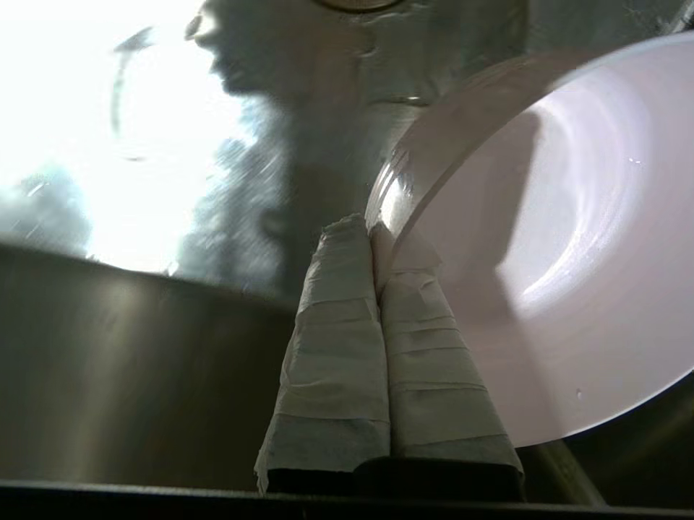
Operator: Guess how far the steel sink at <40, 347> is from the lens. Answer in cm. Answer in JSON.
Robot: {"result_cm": 29.6}
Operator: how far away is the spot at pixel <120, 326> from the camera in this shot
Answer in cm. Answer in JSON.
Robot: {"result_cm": 31.2}
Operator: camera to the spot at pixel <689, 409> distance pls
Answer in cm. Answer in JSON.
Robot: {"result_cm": 28.2}
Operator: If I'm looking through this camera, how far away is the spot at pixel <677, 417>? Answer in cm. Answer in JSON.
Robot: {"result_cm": 28.7}
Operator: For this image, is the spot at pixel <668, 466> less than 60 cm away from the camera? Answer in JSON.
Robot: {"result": true}
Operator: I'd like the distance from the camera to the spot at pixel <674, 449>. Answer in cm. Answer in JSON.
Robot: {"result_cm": 28.4}
